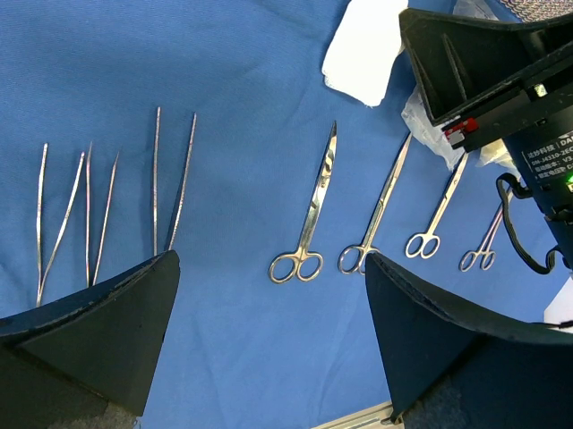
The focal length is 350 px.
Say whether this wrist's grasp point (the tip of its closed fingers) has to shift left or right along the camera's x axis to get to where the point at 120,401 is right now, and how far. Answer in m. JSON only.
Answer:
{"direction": "left", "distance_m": 0.041}

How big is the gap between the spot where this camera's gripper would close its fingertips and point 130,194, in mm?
105

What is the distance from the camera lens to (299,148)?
0.819 feet

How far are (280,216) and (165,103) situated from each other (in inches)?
4.50

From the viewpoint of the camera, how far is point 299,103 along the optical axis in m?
0.23

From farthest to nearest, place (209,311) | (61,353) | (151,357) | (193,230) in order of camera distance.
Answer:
1. (209,311)
2. (193,230)
3. (151,357)
4. (61,353)

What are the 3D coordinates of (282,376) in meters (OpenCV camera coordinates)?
(-0.002, 0.155, 0.344)

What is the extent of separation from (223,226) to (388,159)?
15.1cm

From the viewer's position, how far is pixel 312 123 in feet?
0.81

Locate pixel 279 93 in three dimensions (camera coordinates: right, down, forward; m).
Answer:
(-0.003, -0.080, 0.225)

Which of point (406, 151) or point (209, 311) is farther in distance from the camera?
point (406, 151)

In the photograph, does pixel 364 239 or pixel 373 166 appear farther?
pixel 364 239

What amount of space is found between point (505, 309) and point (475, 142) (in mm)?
476

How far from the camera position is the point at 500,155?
13.21 inches

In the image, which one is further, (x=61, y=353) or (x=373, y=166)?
(x=373, y=166)

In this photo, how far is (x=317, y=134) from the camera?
25.2cm

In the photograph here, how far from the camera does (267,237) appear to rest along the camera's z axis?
10.53 inches

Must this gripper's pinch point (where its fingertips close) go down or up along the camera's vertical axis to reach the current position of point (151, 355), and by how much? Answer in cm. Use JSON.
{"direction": "down", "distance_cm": 2.9}

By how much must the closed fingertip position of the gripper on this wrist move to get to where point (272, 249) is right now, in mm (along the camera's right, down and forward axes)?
(-4, 7, 126)

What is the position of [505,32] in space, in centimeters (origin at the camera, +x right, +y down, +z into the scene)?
(12.1, -10.2, 19.1)

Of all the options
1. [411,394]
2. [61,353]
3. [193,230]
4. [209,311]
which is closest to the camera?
[61,353]

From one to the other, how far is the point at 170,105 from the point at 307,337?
9.65 inches

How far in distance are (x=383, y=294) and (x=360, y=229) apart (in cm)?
19.6

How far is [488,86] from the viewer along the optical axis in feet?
0.67

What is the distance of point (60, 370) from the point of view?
0.233 ft

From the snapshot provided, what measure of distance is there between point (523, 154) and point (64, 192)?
25.7 centimetres

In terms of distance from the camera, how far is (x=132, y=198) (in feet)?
0.67
